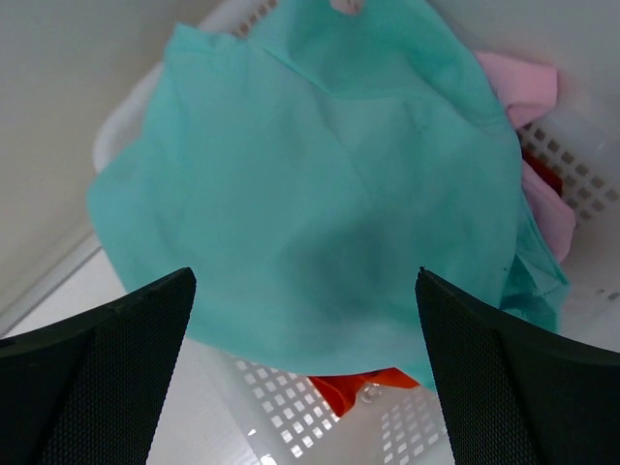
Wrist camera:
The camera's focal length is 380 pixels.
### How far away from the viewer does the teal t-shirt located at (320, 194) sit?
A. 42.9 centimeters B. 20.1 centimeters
B

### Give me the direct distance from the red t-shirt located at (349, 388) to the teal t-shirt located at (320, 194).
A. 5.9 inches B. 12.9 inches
A

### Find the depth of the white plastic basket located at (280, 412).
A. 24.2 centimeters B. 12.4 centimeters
A

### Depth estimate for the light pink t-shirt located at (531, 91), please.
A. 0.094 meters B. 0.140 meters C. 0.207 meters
C

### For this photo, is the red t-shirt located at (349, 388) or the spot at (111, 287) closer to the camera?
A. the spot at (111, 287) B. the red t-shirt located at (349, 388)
B

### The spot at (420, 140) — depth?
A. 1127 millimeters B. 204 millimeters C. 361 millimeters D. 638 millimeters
B

